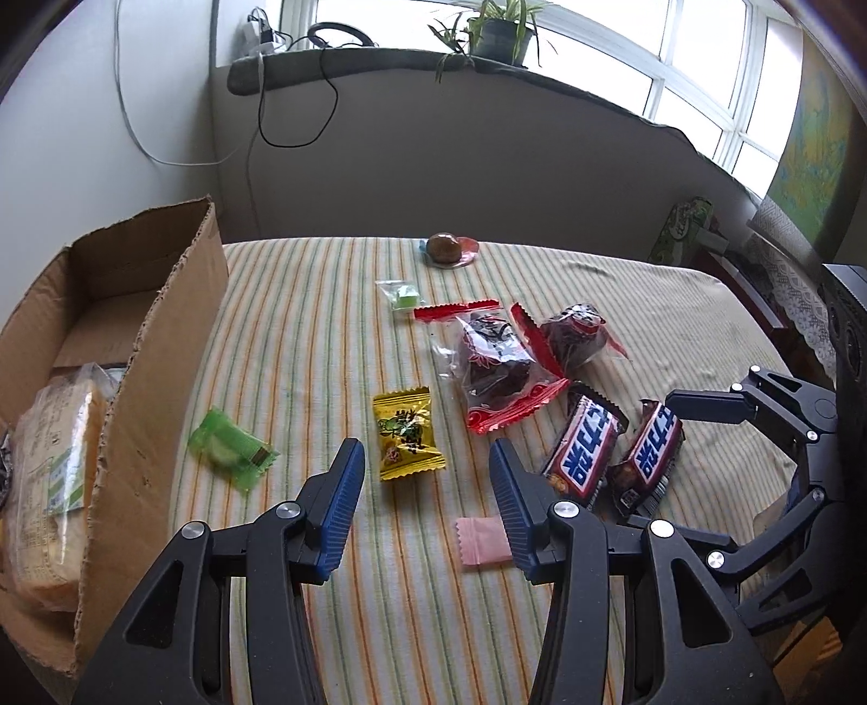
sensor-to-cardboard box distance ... 18 centimeters
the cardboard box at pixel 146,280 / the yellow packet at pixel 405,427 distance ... 23 centimeters
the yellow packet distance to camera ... 14 centimeters
